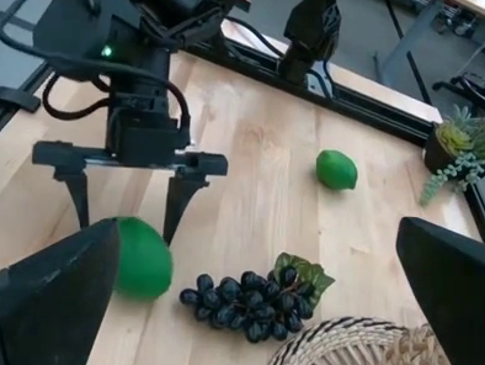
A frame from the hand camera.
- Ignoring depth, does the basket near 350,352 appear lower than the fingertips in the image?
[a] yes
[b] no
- a
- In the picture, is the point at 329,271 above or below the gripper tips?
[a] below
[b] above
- a
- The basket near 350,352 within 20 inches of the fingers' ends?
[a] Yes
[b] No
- a
